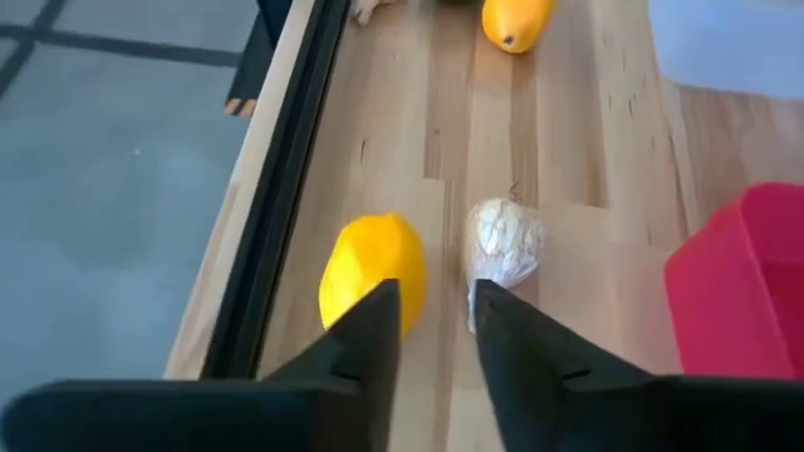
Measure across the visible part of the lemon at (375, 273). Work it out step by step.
Actual size ≈ 4.8 cm
Opposite edges: (324, 268), (425, 278)
Apparent size = √((425 − 324)² + (278 − 268)²) = 101 px
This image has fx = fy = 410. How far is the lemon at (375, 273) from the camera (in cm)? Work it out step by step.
Depth = focal length × actual size ÷ apparent size = 410 × 4.8 ÷ 101 = 19.5 cm
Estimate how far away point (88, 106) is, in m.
1.334
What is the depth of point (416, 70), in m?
0.281
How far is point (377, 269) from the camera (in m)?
0.178
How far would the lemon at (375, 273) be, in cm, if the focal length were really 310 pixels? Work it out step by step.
Depth = focal length × actual size ÷ apparent size = 310 × 4.8 ÷ 101 = 14.7 cm
